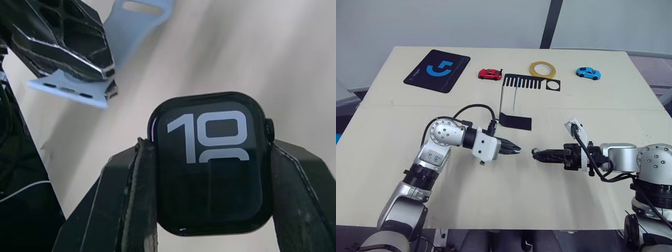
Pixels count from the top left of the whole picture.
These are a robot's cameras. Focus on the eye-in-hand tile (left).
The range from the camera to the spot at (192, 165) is 0.093 m.
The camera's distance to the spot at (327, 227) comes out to 0.060 m.
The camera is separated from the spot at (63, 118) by 0.344 m.
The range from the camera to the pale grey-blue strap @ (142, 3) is 0.143 m.
